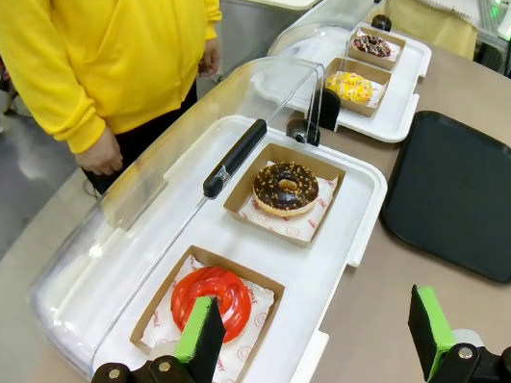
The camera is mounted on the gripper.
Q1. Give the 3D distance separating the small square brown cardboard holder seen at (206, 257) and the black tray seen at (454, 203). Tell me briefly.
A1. Estimated: 0.404 m.

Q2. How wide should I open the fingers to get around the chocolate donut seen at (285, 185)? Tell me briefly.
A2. Close to 0.091 m.

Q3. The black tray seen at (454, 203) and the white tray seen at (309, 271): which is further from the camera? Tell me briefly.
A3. the black tray

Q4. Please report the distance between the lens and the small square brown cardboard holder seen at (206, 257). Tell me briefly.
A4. I'd say 0.417 m.

